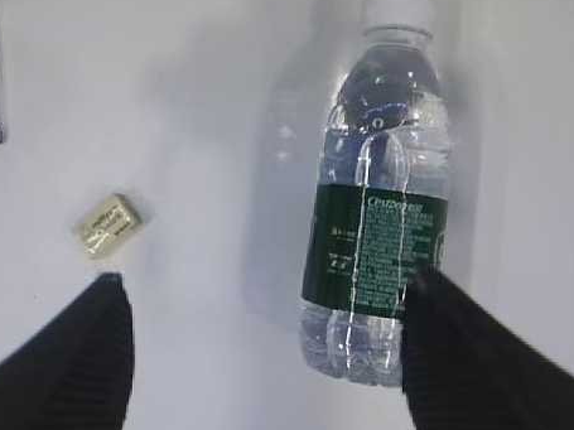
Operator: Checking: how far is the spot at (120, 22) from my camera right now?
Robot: 346 mm
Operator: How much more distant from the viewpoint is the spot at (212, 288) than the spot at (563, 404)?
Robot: 258 mm
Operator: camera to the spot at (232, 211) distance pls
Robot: 334 mm
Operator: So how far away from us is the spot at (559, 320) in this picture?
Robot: 307 mm
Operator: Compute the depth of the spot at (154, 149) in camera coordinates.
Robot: 341 mm
